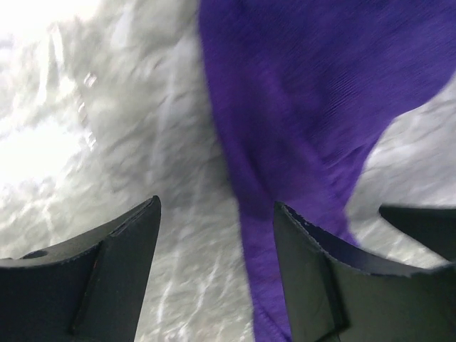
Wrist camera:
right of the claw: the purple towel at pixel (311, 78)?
Yes.

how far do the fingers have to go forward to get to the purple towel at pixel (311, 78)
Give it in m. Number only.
0.042

